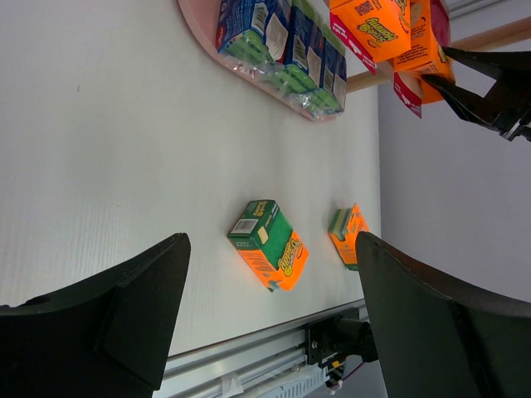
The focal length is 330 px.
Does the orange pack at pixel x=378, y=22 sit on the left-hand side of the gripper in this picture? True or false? False.
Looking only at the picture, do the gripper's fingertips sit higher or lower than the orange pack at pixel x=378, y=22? Lower.
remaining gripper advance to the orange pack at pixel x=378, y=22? 24.0cm.
